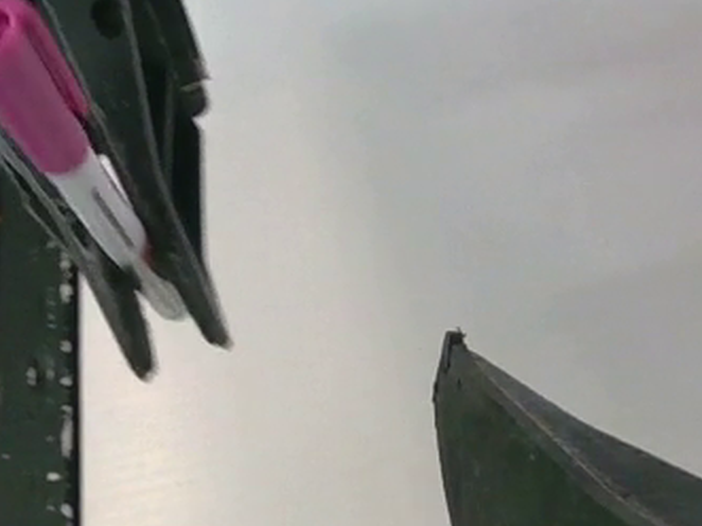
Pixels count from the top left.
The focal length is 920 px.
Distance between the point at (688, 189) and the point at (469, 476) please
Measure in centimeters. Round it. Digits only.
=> 33
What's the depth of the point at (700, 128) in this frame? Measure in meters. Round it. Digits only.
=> 0.44
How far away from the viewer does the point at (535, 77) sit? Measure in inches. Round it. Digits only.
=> 18
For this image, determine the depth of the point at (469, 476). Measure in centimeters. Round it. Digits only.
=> 13
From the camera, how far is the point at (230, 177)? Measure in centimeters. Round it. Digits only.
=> 46
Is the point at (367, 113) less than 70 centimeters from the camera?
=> Yep
